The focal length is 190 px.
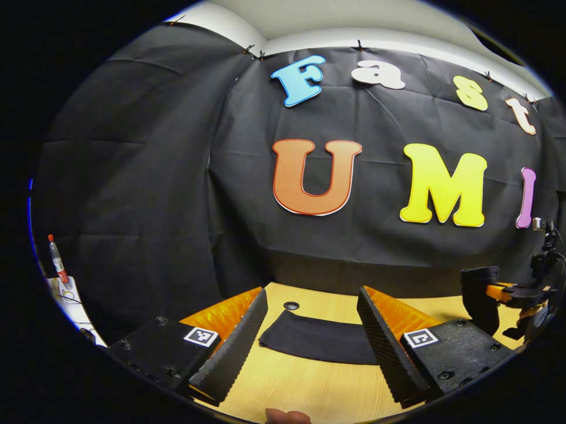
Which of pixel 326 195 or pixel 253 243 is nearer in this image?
pixel 326 195

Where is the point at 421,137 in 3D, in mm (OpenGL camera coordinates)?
(441, 290, -453)

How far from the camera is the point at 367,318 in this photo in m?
0.097

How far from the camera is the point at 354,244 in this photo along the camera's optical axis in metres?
0.550

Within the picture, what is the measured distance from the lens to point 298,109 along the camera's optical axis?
1.981 ft

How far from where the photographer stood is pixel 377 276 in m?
0.534

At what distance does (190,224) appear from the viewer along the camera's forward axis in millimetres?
669

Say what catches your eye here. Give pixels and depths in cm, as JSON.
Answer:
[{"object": "cuffs", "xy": [313, 341], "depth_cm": 35.4}]

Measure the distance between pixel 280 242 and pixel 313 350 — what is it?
414 millimetres

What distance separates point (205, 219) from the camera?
0.719 m

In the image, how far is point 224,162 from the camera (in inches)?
27.56

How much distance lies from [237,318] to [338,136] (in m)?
0.627

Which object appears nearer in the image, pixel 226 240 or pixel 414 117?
pixel 414 117

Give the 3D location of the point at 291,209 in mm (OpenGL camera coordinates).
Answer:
(28, 10, -632)

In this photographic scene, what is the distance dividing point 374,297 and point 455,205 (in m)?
0.583

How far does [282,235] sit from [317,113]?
0.508m

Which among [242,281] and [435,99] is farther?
[242,281]

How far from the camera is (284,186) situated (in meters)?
0.641
